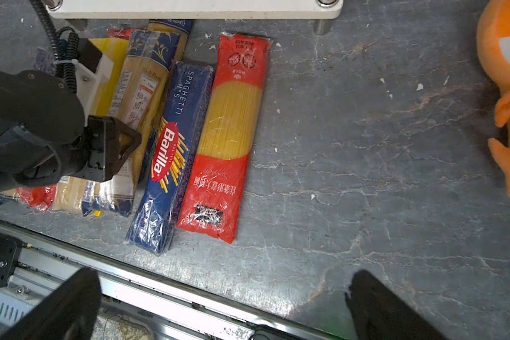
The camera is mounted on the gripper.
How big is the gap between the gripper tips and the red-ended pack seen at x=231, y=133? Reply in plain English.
28.6cm away.
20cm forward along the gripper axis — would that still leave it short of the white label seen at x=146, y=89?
yes
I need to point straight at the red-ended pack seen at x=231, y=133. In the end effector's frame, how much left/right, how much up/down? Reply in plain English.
You'd move 1.3cm to the right and 8.3cm down.
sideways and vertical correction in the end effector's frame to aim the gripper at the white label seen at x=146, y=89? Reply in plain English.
Go 11.2cm to the left and 3.2cm down.
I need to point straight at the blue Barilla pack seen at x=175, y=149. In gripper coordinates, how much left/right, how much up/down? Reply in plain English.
It's 6.8cm to the left and 10.2cm down.
